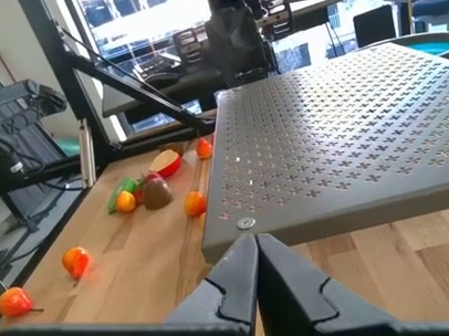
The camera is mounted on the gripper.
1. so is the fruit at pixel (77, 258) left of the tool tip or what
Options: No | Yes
Yes
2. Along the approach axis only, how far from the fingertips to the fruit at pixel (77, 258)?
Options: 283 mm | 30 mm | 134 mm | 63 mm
283 mm
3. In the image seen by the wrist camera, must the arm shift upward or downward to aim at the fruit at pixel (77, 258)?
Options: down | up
down
